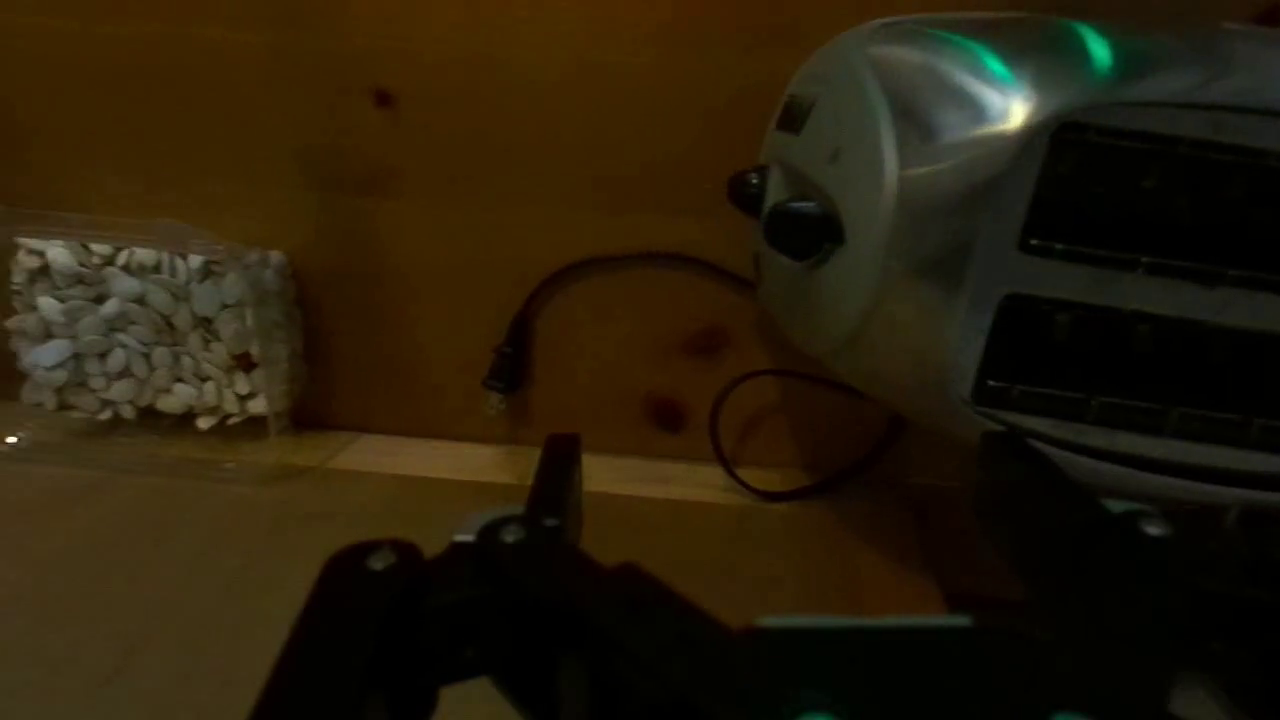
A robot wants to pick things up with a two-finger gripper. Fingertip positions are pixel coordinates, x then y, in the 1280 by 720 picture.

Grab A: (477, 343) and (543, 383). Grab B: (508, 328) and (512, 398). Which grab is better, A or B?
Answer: A

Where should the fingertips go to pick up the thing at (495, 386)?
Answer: [[454, 350], [561, 385]]

